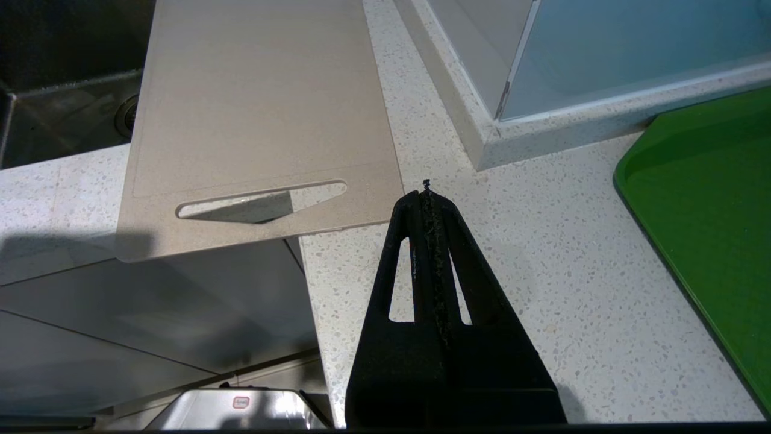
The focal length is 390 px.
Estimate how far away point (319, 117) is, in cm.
40.6
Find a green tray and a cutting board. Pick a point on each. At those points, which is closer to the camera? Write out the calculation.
Green tray: pixel (691, 178), depth ≈ 34.8 cm
Cutting board: pixel (263, 118), depth ≈ 40.8 cm
Comparison: 34.8 < 40.8
Answer: green tray
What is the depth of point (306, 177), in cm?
36.6
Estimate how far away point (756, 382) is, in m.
0.252
